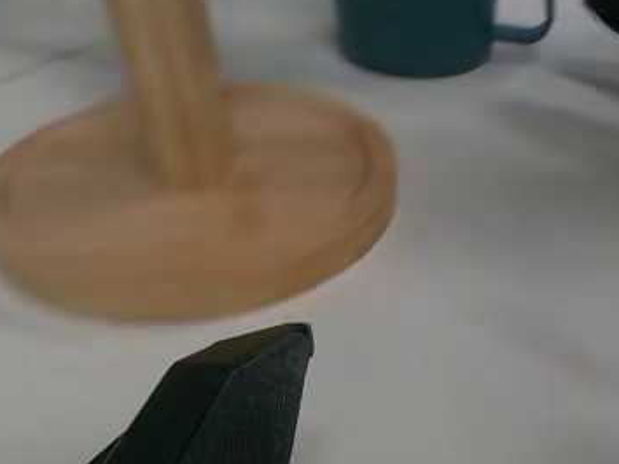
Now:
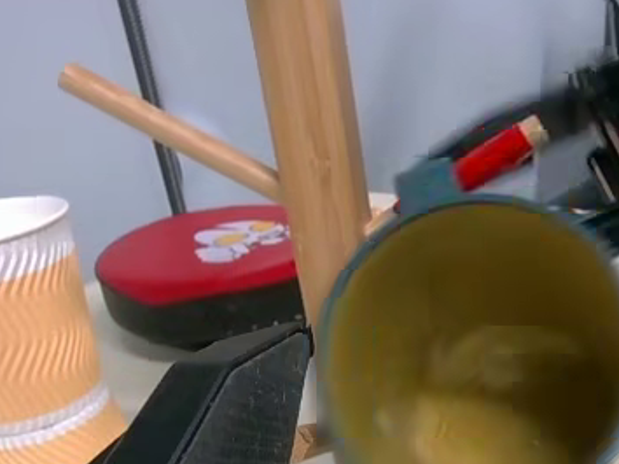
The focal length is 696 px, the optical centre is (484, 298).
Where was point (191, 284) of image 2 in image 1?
out of view
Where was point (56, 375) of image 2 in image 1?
out of view
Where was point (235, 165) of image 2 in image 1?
out of view
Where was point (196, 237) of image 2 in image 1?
out of view
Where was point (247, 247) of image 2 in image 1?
out of view
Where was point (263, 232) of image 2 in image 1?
out of view
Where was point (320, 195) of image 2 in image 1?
out of view
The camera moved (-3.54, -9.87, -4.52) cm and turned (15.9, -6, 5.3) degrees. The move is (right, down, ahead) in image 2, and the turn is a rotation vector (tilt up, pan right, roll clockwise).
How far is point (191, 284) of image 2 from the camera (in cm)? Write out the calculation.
Match in image 1: out of view, so can't triangulate
Depth by eye ≈ 49.0 cm
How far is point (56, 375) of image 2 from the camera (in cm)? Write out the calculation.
Match in image 1: out of view, so can't triangulate
Depth by eye ≈ 29.7 cm
